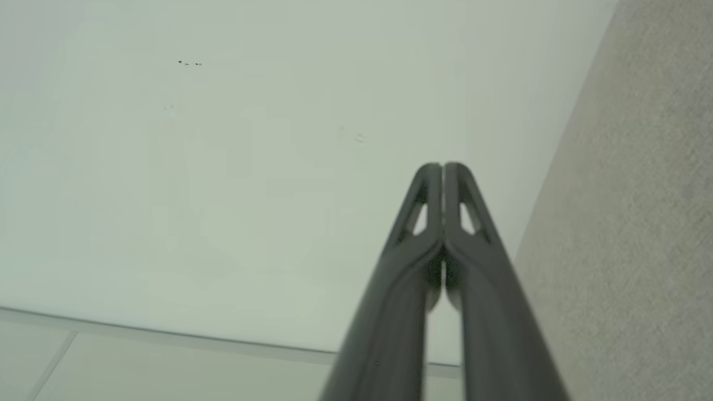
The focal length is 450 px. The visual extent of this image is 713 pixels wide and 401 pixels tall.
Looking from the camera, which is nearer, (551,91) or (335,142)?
(551,91)

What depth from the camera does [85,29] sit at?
691 millimetres

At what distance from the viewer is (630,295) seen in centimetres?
24.9

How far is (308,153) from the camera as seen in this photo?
29.99 inches

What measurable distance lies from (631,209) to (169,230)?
2.884 feet

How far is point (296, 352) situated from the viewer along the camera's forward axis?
1102mm

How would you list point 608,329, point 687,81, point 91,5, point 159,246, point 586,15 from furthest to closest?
point 159,246, point 91,5, point 586,15, point 608,329, point 687,81

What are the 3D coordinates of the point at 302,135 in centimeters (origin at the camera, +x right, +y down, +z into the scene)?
(-8.4, -10.5, 73.8)

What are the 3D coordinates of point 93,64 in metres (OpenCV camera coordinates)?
(-0.395, -0.208, 0.730)

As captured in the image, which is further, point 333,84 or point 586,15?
point 333,84

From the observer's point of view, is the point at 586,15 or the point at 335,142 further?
the point at 335,142

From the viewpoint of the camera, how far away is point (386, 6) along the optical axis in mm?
569

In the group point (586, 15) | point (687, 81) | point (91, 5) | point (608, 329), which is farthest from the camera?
point (91, 5)

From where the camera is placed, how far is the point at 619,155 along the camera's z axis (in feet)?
0.911

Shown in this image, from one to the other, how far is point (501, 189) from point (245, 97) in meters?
0.437

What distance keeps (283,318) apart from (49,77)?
643mm

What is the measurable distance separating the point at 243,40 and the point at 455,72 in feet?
0.996

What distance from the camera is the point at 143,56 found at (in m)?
0.701

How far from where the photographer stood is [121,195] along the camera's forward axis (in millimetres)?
914

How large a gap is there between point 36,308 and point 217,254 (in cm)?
49.9

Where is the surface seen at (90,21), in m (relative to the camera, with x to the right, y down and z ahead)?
(-0.377, -0.257, 0.681)

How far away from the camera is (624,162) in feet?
0.882

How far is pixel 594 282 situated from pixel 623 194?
0.231 feet
